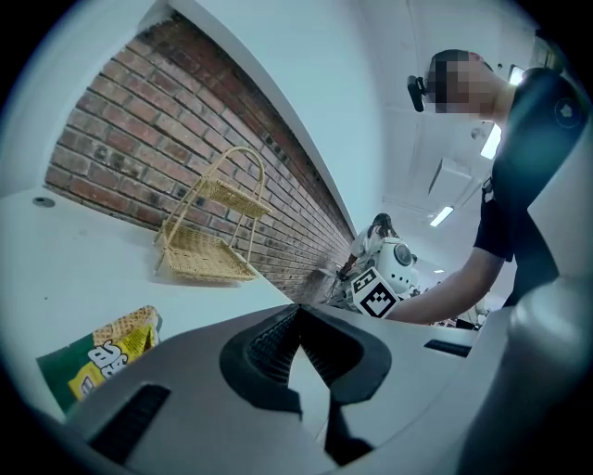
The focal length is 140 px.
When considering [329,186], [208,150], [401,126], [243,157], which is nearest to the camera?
[208,150]

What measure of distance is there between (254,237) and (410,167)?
3086 millimetres

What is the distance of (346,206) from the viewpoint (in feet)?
4.266

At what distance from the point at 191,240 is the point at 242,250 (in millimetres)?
356

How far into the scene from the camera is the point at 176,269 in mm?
191

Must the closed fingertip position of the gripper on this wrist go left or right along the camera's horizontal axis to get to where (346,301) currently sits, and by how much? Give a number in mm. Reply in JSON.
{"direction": "right", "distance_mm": 91}

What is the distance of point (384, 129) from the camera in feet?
5.016

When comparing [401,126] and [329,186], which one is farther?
[401,126]

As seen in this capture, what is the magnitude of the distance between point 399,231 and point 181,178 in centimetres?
471.6

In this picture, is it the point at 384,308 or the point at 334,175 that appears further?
the point at 334,175

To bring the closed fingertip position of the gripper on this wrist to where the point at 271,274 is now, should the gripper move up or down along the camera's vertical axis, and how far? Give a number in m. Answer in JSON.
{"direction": "down", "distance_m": 0.219}

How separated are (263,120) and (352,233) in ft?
6.768

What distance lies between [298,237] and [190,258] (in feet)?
2.851

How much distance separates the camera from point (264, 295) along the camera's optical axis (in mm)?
387

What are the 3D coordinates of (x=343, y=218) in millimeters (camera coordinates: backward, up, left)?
(-1769, 252, -591)

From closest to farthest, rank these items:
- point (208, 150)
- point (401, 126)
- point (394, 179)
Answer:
point (208, 150)
point (401, 126)
point (394, 179)

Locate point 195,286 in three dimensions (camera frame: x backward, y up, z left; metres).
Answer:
(-0.253, -0.105, 0.222)

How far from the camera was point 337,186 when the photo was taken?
3.326ft

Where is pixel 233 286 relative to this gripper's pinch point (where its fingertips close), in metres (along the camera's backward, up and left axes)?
(-0.235, -0.076, 0.182)

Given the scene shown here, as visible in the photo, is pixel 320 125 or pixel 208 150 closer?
pixel 208 150

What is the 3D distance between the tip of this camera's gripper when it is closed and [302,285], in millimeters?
1497

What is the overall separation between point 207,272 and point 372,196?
242.1cm

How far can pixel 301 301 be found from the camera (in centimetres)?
170.7

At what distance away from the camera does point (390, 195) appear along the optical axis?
3.278m

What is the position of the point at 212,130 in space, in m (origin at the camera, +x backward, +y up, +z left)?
(-0.404, 0.407, 0.323)

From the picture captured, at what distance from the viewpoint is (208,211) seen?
519 millimetres

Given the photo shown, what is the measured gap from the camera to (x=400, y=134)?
163.0cm
